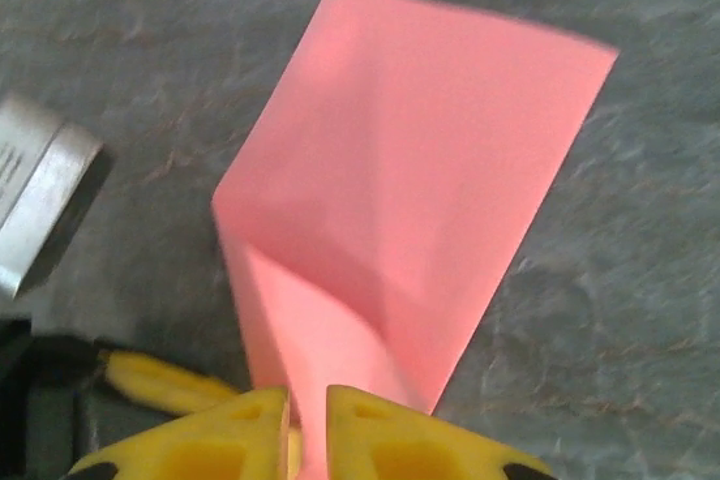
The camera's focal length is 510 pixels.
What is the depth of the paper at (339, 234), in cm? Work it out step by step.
True span ≈ 10.3 cm
Opposite edges: (225, 175), (485, 310)
Span in pixels = √((485 - 225)² + (310 - 175)²) = 293 px
Distance = focal length · true span / span in pixels = 510 · 10.3 / 293 = 17.9 cm
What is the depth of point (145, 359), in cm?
16.3
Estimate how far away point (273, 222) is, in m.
0.181
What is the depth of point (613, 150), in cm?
14.1
